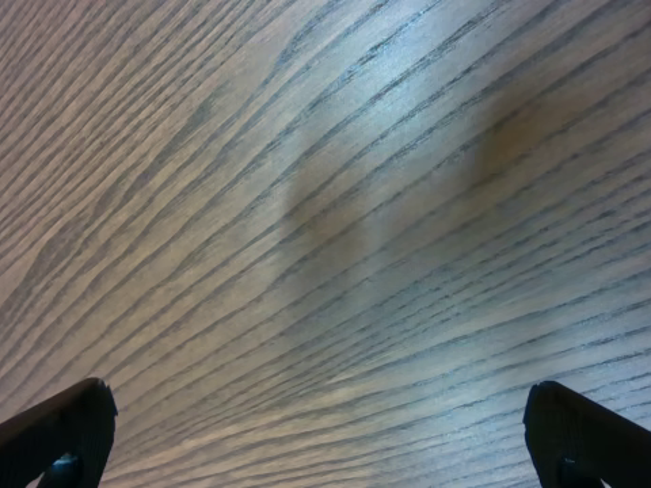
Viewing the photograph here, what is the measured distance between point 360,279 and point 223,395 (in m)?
0.093

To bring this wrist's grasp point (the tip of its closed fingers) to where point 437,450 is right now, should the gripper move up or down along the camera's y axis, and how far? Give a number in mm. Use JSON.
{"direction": "down", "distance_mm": 52}

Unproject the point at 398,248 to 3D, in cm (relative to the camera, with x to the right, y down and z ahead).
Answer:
(2.6, 0.2, 15.9)

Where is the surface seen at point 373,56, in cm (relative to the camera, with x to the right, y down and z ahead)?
(1.5, -6.0, 14.0)

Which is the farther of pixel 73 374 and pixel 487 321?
pixel 73 374

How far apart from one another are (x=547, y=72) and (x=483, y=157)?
3.0cm

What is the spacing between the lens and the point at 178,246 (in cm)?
18.5

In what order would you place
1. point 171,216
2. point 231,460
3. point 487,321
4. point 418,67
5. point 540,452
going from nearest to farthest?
point 540,452 < point 418,67 < point 487,321 < point 171,216 < point 231,460

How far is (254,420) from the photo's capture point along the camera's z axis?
0.677 ft

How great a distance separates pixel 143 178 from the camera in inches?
7.02

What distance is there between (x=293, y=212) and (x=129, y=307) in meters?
0.098

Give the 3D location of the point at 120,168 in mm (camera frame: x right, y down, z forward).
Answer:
(-85, -31, 180)

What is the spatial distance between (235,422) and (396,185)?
13.9 cm

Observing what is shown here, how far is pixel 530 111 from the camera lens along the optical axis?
13.3cm

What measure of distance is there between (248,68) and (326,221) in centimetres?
6.0

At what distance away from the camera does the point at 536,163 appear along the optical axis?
0.137 metres

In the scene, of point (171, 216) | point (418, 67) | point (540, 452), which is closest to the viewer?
point (540, 452)

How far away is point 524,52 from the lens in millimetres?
128

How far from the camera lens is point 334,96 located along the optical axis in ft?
0.483

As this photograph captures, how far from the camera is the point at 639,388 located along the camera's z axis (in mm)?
152

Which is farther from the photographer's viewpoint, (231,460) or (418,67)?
(231,460)

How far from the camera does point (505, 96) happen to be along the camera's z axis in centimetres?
13.4

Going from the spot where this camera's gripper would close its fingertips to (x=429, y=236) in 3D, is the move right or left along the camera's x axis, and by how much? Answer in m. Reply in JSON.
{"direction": "right", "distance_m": 0.038}

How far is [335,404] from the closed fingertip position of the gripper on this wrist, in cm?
10.2

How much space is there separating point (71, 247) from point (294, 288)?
11.0cm

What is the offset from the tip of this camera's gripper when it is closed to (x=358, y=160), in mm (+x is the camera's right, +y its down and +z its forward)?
(13, -63, 57)
